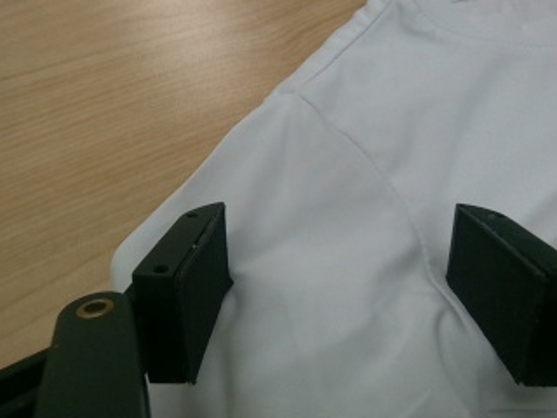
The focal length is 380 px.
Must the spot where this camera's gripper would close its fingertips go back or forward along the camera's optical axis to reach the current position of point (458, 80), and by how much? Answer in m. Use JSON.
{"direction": "forward", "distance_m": 0.023}

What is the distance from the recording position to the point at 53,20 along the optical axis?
167 millimetres

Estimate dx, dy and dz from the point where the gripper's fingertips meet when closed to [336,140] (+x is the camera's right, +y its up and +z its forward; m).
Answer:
(0.001, 0.030, 0.007)

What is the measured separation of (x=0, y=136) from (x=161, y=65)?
0.06 m

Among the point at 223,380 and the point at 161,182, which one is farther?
the point at 161,182

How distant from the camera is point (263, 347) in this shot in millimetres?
87

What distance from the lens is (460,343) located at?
0.08 meters

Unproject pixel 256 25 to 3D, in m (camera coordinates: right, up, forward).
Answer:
(-0.009, 0.077, 0.158)

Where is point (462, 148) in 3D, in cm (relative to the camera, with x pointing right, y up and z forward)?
(5.9, 1.9, 11.8)

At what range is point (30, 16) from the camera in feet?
0.55

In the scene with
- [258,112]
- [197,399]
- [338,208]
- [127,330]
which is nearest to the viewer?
[127,330]

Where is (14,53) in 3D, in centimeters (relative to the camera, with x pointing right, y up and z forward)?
(-10.5, 6.2, 15.8)

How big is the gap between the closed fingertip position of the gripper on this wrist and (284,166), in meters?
0.03

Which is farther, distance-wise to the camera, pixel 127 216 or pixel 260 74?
pixel 260 74

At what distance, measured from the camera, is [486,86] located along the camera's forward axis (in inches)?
5.31

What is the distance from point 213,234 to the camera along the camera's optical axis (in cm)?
8.5

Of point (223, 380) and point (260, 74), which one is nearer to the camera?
point (223, 380)

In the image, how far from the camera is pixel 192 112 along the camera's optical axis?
5.42 inches

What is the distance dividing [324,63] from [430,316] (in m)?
0.10

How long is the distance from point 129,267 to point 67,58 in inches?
3.88

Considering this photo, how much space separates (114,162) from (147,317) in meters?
0.08

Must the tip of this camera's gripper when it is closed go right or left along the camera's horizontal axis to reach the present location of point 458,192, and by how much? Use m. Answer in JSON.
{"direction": "right", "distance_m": 0.035}

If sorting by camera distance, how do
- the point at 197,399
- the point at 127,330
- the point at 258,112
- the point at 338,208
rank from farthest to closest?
the point at 258,112
the point at 338,208
the point at 197,399
the point at 127,330

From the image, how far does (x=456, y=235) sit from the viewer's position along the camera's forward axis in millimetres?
89

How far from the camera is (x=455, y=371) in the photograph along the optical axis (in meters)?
0.08

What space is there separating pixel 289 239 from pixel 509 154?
0.08m

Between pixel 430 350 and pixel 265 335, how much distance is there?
38mm
